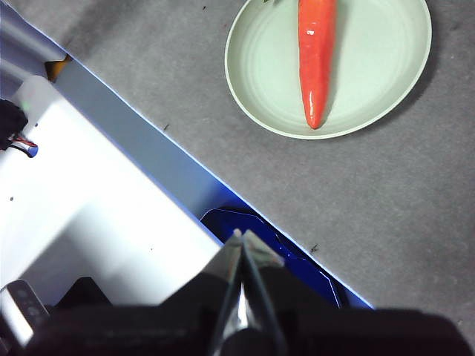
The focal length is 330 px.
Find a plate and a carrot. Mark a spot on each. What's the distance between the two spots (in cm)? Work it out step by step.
Plate: pixel (383, 35), depth ≈ 33.2 cm
Carrot: pixel (317, 14), depth ≈ 32.2 cm
Difference across the image ≈ 6.9 cm
Depth difference = 33.2 - 32.2 = 1.0 cm
Distance = √(difference across the image² + depth difference²) = √(6.9² + 1.0²) = 7.0 cm
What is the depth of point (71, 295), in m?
0.384
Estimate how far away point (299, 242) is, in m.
0.319
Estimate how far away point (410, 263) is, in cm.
28.6
